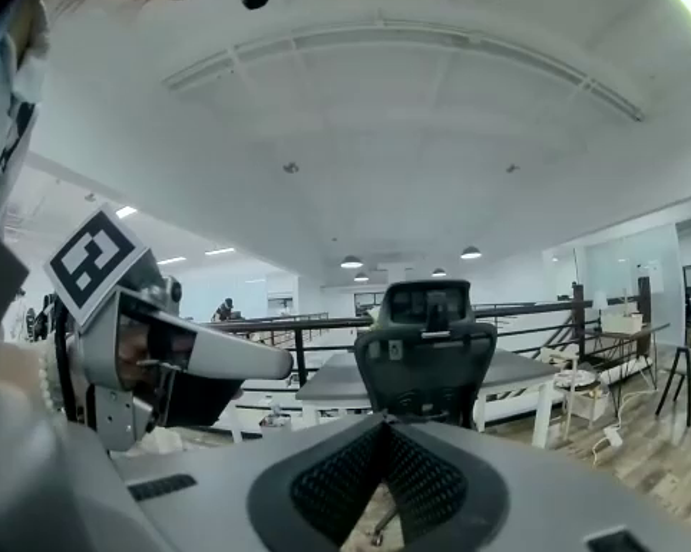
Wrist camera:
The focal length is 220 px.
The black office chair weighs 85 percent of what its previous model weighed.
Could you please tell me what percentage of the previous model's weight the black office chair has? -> 85 percent
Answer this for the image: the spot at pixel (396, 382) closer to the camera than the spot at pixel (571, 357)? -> yes
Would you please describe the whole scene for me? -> This is a wide-angle view of a bright indoor space with a white ceiling, hanging lamps and dark railings. A black office chair stands in front of a desk near the middle, with a wooden floor and more furniture on the right. Grey gripper parts with dark textured pads fill the foreground, and a grey device bearing a black-and-white marker is on the left.
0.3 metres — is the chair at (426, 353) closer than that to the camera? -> no
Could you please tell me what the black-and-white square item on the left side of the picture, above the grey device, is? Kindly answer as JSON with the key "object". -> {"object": "printed fiducial marker"}
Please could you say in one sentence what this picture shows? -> The picture shows a grey gripper with dark textured pads in front of a black office chair and a desk in a bright, open office-like room with railings.
